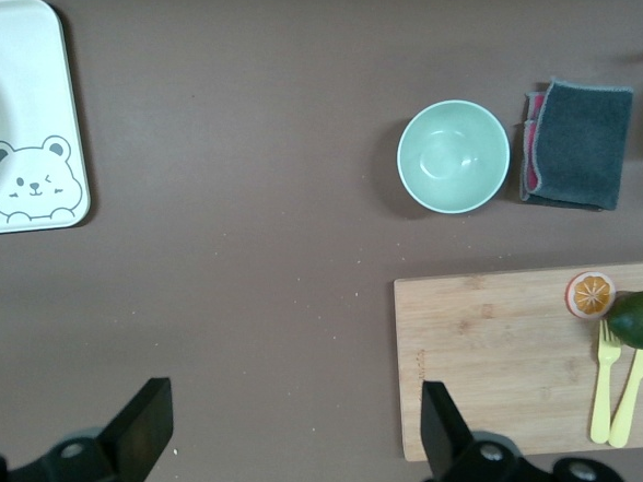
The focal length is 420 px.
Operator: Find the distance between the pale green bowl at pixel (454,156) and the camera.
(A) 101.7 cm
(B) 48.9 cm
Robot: B
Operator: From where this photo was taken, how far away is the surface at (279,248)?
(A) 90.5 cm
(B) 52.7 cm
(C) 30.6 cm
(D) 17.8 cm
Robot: B
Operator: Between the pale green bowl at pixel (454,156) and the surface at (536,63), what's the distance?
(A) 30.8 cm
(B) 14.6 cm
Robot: B
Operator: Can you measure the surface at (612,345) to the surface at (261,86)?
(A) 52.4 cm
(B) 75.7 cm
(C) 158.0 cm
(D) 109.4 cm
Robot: A
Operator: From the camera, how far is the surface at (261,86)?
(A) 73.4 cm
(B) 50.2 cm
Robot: B
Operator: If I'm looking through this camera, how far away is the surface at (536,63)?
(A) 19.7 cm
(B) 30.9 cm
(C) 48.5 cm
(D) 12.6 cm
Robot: C
